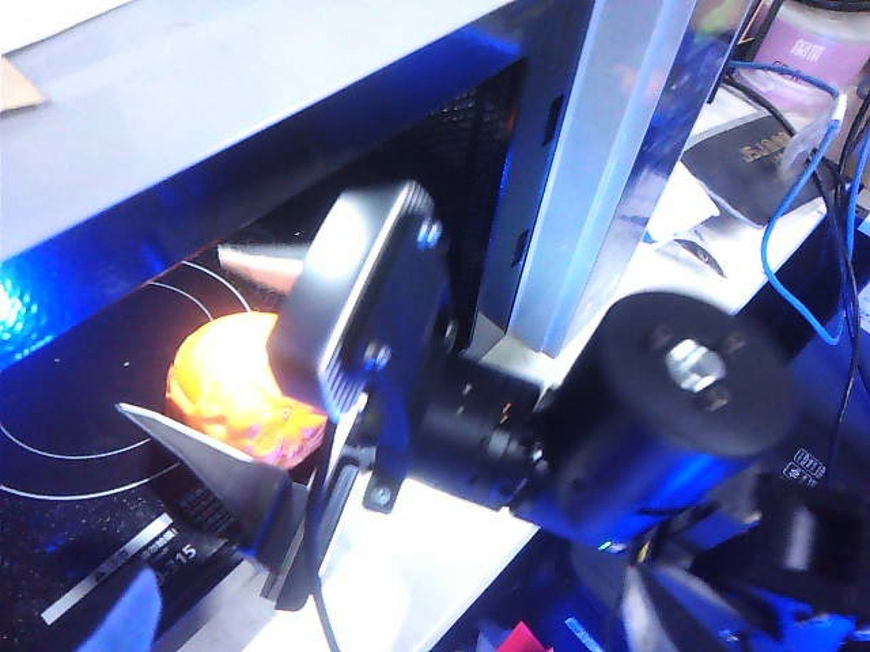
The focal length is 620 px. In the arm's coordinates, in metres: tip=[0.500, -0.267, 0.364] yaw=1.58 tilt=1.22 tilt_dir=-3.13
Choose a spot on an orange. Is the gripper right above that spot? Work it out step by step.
Orange: at (224, 393)
Going straight down, the gripper lands: below the image
Offset right in the image ≈ -0.074 m
Offset up in the image ≈ 0.101 m
Image right, in the arm's axes = (cos(yaw), sin(yaw)) = (cos(1.58), sin(1.58)) = (-0.009, 1.000)
Image up, in the arm's axes = (-sin(yaw), cos(yaw)) = (-1.000, -0.009)
Move = offset right × image right + offset up × image up = -0.074 × (-0.009, 1.000) + 0.101 × (-1.000, -0.009) = (-0.100, -0.075) m
Target = tip + move = (0.500, -0.267) + (-0.100, -0.075) = (0.400, -0.342) m
Distance to move = √((-0.100)² + (-0.075)²) = 0.125 m
Lined up (within 0.02 m)? 0.125 ≥ 0.02, so no
